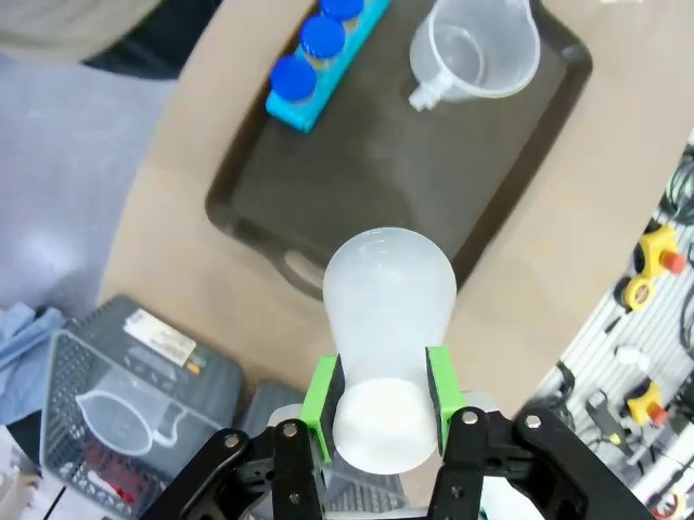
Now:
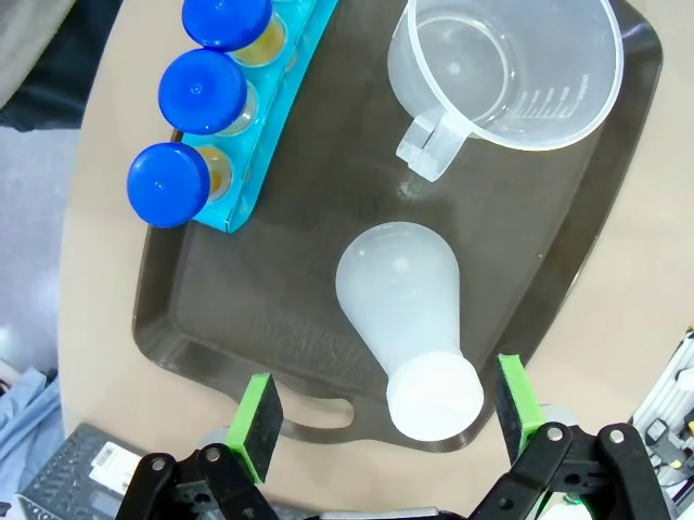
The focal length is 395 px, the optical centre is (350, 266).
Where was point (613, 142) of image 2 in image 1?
[550, 119]
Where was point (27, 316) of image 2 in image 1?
[22, 256]
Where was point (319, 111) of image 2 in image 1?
[363, 71]
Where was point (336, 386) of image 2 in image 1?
hidden
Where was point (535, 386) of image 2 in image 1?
[488, 293]
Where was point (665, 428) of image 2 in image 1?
[605, 399]
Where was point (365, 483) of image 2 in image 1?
hidden
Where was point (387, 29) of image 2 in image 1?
[412, 30]
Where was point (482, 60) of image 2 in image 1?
[467, 57]
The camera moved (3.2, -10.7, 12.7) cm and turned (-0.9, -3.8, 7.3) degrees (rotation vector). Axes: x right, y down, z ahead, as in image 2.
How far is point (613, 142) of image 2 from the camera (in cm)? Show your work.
In image 1: (550, 119)
Lens distortion: too large to triangulate
Depth by eye ≈ 23.0 cm
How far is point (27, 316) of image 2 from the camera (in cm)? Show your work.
In image 1: (22, 256)
Lens distortion: too large to triangulate
Depth by eye ≈ 130.9 cm
